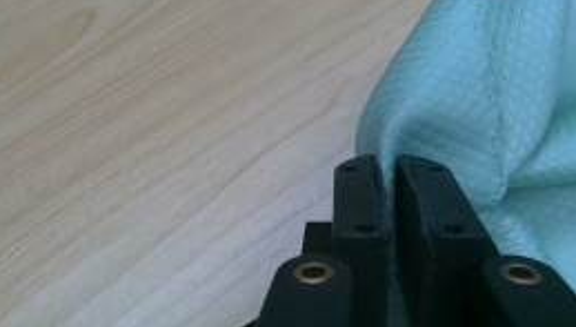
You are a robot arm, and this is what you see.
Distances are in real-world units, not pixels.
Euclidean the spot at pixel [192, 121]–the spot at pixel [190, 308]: 6 centimeters
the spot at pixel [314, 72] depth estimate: 17 centimeters
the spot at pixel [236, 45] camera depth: 18 centimeters
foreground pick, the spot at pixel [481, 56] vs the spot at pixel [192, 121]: The spot at pixel [481, 56]
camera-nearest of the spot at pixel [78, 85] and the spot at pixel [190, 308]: The spot at pixel [190, 308]
